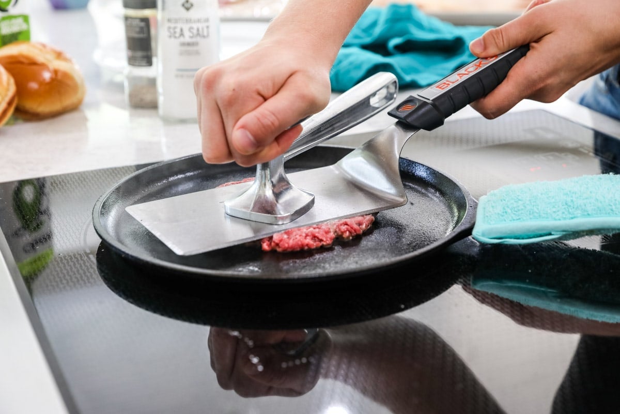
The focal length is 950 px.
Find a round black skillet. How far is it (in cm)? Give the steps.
Position in the image: (257, 267)
Opposite edges: (93, 221), (471, 227)
Apparent size = sqrt((471 - 93)^2 + (227 - 221)^2) = 378 px
Physical size: about 26.6 cm
Depth = focal length * physical size / apparent size = 950 * 26.6 / 378 = 66.9 cm
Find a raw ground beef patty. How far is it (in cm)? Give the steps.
Position in the image: (313, 233)
Opposite edges: (218, 186), (372, 224)
Apparent size = sqrt((372 - 218)^2 + (224 - 186)^2) = 159 px
Physical size: about 10.8 cm
Depth = focal length * physical size / apparent size = 950 * 10.8 / 159 = 64.5 cm
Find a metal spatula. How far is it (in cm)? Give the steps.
Position in the image: (327, 182)
Opposite edges: (166, 245), (526, 52)
Apparent size = sqrt((526 - 166)^2 + (245 - 52)^2) = 408 px
Physical size: about 30.3 cm
Depth = focal length * physical size / apparent size = 950 * 30.3 / 408 = 70.6 cm
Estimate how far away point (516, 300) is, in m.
0.615
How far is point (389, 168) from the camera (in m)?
0.713
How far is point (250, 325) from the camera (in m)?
0.583
